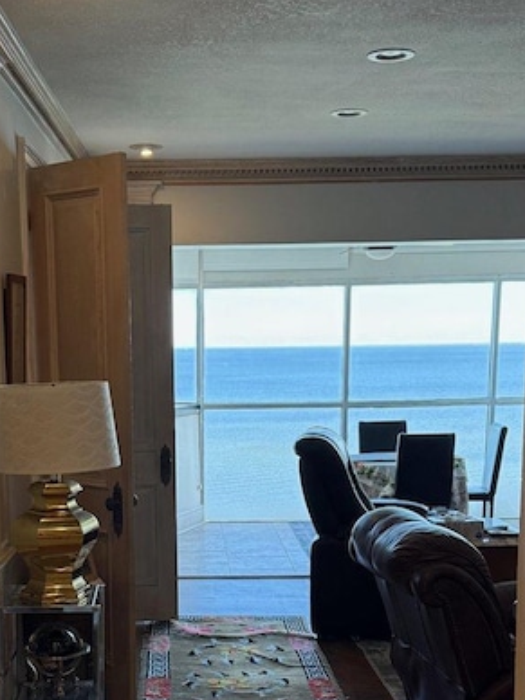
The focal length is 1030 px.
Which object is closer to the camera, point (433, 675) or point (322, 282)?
point (433, 675)

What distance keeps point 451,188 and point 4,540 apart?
4344 mm

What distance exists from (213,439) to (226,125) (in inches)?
165

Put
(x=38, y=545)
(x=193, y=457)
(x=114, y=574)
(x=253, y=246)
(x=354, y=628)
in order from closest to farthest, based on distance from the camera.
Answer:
(x=38, y=545), (x=114, y=574), (x=354, y=628), (x=253, y=246), (x=193, y=457)

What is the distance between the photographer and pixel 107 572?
13.8ft

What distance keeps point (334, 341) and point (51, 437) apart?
19.9 ft

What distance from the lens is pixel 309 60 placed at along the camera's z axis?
4.45 m

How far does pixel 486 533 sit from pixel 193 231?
2757 mm

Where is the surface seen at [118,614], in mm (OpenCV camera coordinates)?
(-609, 1113, 4207)

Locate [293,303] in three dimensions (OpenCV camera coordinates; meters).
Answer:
(0.27, -0.39, 9.29)

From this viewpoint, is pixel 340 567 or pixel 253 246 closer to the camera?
pixel 340 567

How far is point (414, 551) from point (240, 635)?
2340mm

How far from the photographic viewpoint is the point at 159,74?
15.1 feet

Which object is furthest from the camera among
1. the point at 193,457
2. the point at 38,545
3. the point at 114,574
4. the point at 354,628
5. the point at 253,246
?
the point at 193,457

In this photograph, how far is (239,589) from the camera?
22.7ft

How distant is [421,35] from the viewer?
414 cm

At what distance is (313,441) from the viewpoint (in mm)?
5560

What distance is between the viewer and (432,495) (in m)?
7.02

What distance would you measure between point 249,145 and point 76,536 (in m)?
3.46

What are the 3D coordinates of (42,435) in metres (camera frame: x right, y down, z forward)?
(-0.72, 0.28, 3.31)

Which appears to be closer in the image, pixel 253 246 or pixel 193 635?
pixel 193 635

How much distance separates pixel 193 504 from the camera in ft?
29.6

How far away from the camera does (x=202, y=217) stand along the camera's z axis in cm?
689
